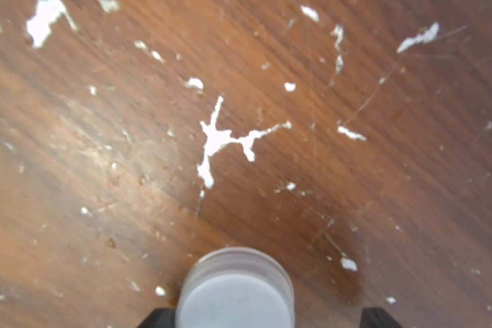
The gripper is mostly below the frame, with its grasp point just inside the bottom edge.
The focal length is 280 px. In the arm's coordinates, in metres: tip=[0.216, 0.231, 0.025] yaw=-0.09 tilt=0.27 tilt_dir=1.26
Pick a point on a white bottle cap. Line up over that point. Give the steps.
White bottle cap: pixel (235, 309)
Where the gripper would land: (257, 323)
Gap right in the picture ≈ -0.008 m
Gap up in the picture ≈ 0.009 m
Picture right, in the arm's axes = (cos(yaw), sin(yaw)) = (cos(-0.09), sin(-0.09)) = (0.996, -0.090)
Picture up, in the arm's axes = (-sin(yaw), cos(yaw)) = (0.090, 0.996)
Move = gap right * picture right + gap up * picture up = -0.008 * (0.996, -0.090) + 0.009 * (0.090, 0.996) = (-0.007, 0.010) m
Goal = tip + move = (0.216, 0.231) + (-0.007, 0.010) = (0.209, 0.241) m
Distance to move = sqrt((-0.007)^2 + 0.010^2) = 0.012 m
Lined up before the move (within 0.02 m)? 0.012 < 0.02, so yes
